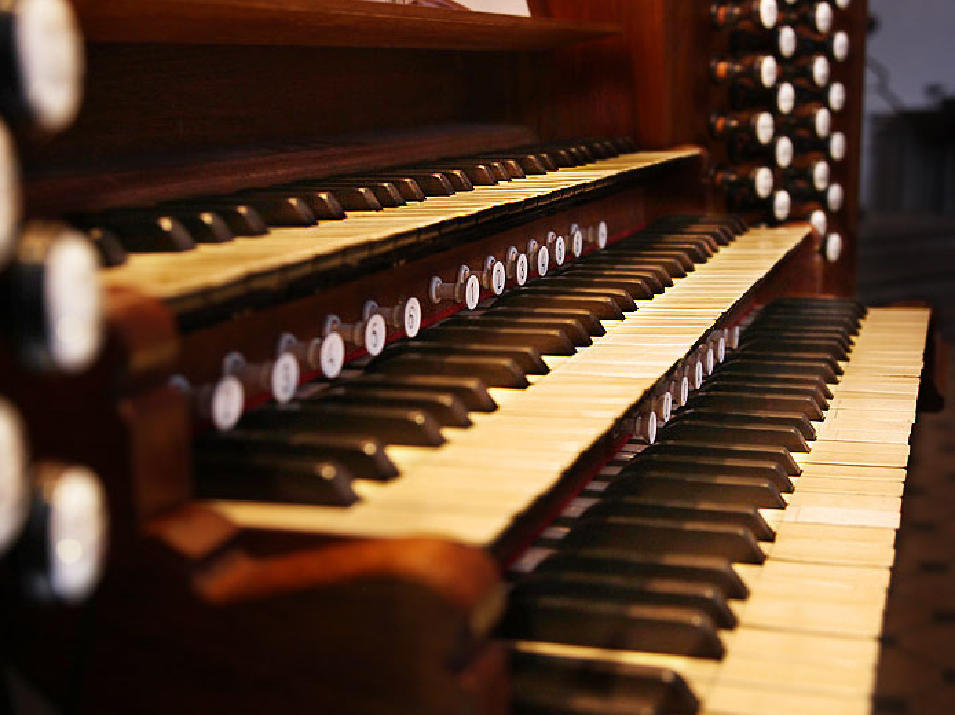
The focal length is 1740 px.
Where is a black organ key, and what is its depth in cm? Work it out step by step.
Pixel: (614, 626)
Opposite edges: (507, 615), (721, 640)
Apparent size = sqrt((721 - 507)^2 + (640 - 615)^2) = 215 px
Actual size: about 8.5 cm
Distance from the camera = focal length * actual size / apparent size = 1740 * 8.5 / 215 = 68.8 cm
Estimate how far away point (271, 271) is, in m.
0.635
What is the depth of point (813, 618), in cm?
70.9
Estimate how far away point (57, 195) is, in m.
0.676
